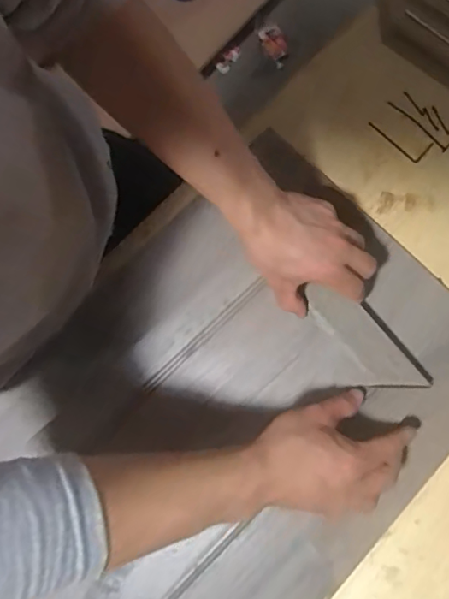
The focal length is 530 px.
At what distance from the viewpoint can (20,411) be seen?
0.602 meters

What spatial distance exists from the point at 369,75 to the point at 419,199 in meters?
0.157

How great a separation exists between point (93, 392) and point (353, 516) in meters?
0.278

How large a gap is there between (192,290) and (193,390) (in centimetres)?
9.9

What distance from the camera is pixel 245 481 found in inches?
17.28

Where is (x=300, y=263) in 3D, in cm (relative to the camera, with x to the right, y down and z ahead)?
(6.9, -3.3, 46.2)

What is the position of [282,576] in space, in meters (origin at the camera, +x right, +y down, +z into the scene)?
(0.062, 0.250, 0.546)

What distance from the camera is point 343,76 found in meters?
0.562

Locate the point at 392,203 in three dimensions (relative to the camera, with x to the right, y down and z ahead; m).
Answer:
(0.185, -0.106, 0.549)

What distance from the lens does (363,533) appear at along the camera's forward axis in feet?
1.733

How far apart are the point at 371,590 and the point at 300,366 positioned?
21.1 centimetres

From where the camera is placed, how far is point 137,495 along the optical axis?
408 millimetres

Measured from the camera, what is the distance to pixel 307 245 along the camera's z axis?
0.455 m

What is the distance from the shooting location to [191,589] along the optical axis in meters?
0.547

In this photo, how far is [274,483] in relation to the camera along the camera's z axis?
45.0cm

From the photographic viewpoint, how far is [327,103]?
0.564 meters

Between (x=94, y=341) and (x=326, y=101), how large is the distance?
1.168 ft

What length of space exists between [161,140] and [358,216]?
0.238 m
